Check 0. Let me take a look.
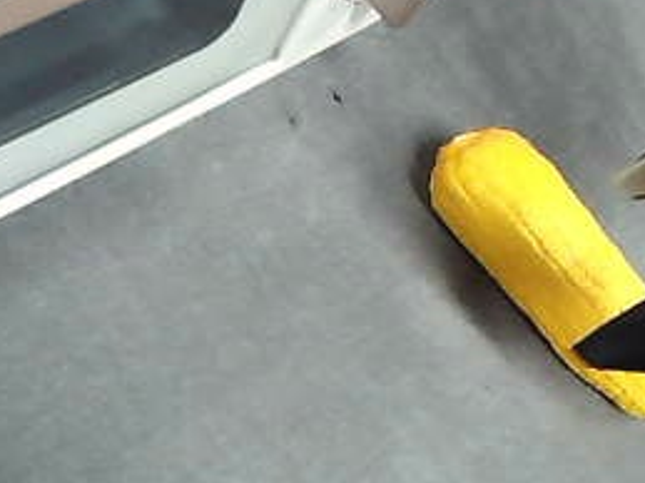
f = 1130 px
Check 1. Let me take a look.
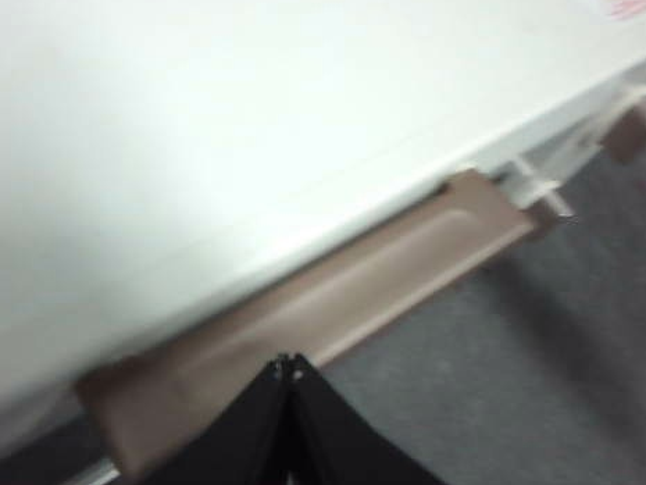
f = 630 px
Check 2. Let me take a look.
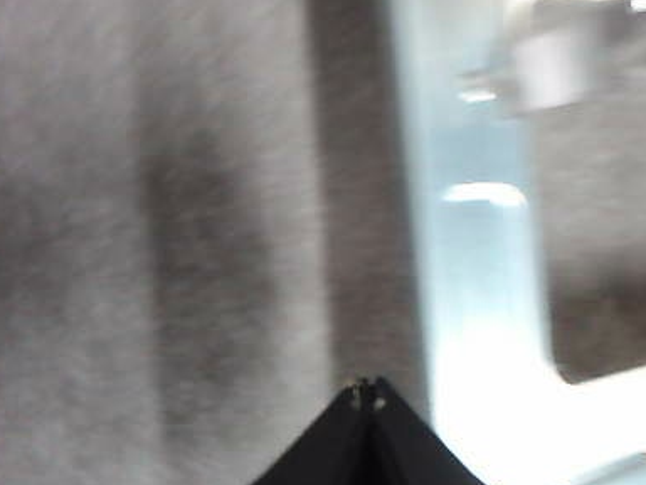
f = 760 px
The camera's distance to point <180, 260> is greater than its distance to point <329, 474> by 7.4 centimeters.
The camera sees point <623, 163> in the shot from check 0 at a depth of 50.8 centimeters.
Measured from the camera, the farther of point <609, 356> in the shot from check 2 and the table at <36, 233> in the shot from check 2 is point <609, 356> in the shot from check 2.
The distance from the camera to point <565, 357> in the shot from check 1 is 40.3 centimeters.
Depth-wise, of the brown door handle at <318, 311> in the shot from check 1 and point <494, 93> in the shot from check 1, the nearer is the brown door handle at <318, 311> in the shot from check 1.
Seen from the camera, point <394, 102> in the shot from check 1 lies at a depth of 19.1 centimeters.
